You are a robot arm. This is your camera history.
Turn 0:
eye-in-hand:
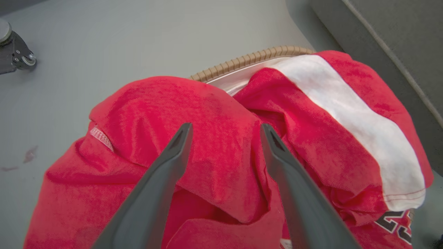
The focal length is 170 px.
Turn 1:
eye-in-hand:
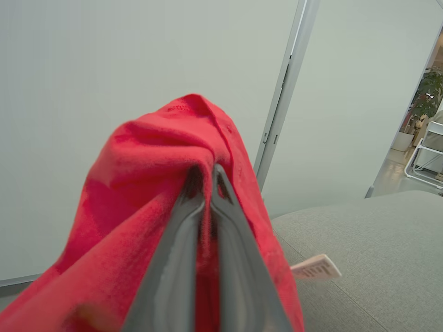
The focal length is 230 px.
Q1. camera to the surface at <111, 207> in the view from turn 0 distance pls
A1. 5 inches.

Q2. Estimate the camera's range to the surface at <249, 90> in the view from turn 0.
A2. 8 inches.

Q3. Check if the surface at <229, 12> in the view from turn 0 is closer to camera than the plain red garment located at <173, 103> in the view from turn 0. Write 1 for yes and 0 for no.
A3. 0

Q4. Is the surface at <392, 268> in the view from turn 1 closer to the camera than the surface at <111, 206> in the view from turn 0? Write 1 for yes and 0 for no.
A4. 0

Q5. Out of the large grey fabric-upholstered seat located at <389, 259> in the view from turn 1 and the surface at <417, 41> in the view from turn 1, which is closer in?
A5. The large grey fabric-upholstered seat located at <389, 259> in the view from turn 1.

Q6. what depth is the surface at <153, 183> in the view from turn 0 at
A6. 3 inches.

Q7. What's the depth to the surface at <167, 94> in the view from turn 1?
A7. 21 inches.

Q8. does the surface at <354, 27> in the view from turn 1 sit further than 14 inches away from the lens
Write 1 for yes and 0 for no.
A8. 1

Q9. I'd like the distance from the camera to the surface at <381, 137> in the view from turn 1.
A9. 49 inches.

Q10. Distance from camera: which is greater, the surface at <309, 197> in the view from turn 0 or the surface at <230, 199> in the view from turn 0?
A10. The surface at <230, 199> in the view from turn 0.

